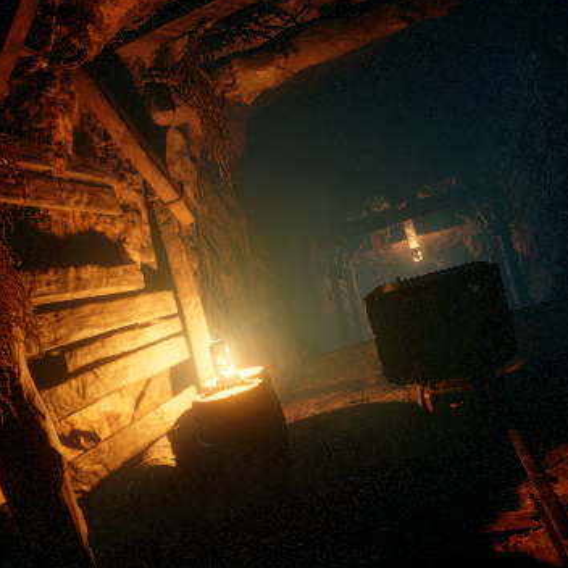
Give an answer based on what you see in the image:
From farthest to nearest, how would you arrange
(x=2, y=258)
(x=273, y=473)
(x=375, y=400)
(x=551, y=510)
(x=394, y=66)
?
(x=394, y=66) → (x=375, y=400) → (x=273, y=473) → (x=551, y=510) → (x=2, y=258)

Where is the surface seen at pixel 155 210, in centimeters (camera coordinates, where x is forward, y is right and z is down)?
(528, -131, -72)

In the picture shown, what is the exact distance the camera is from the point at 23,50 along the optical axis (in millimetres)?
3728

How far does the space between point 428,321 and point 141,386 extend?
3051mm

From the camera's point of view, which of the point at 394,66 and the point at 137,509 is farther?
the point at 394,66

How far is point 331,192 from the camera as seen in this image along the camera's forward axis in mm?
13407

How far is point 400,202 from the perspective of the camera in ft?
44.0

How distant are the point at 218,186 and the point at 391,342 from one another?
4.73 meters

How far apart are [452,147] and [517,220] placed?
2301 millimetres

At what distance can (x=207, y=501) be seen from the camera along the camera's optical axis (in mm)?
4102

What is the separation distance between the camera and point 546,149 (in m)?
9.02

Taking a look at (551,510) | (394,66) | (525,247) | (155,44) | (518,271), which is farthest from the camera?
(525,247)

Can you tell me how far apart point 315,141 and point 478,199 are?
4645mm

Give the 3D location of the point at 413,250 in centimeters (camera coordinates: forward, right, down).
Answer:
(1640, 398, -94)

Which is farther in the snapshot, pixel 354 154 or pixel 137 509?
pixel 354 154

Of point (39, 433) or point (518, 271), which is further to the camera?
point (518, 271)

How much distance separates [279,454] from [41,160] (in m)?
2.90

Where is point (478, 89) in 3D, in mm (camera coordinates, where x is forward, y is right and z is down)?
(10586, 3697, -3659)

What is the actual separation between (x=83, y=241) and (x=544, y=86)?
8096 mm

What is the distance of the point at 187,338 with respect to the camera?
5412 mm

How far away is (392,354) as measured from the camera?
13.9ft

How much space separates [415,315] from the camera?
4.19m

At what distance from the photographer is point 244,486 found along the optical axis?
3814mm
